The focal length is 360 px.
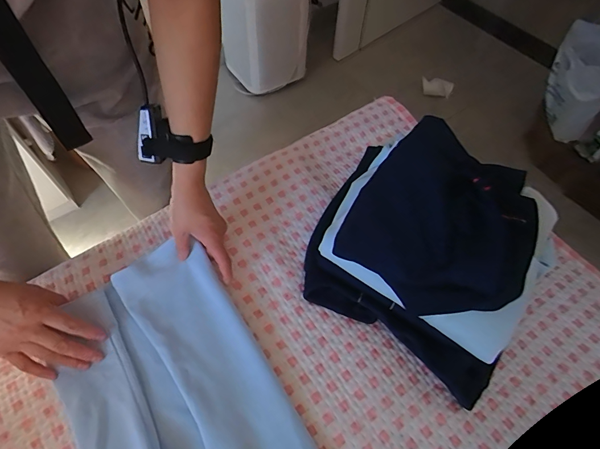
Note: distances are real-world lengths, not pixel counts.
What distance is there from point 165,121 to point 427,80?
1325mm

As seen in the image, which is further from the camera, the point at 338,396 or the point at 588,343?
the point at 588,343

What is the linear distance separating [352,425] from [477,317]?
197 millimetres

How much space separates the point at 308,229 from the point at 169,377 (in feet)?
0.923

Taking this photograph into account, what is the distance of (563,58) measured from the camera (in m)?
1.132

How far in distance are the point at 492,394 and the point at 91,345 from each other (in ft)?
1.682

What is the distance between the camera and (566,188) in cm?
128.2

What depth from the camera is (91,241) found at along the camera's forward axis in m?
1.115

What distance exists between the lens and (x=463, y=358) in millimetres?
451

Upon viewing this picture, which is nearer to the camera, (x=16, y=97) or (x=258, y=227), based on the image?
(x=16, y=97)

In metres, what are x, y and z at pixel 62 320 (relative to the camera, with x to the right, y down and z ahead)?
(-0.282, 0.115, 0.429)

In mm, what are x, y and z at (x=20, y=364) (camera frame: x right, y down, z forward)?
(-327, 163, 423)

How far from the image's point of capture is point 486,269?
436mm

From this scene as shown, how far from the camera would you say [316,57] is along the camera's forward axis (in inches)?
64.85

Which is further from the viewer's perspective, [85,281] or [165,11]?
[85,281]

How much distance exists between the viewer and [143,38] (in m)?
0.466

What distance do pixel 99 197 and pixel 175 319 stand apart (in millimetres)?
875

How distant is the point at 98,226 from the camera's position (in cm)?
112.9

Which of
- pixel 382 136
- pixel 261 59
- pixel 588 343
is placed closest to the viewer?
pixel 588 343

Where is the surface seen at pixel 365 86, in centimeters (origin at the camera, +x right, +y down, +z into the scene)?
(29.4, -61.9, 161.4)

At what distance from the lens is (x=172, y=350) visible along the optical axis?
453 millimetres

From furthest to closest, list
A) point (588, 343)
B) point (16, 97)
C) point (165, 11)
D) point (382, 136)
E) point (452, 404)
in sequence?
point (382, 136) > point (588, 343) > point (452, 404) > point (16, 97) > point (165, 11)

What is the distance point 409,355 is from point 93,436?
0.393 metres
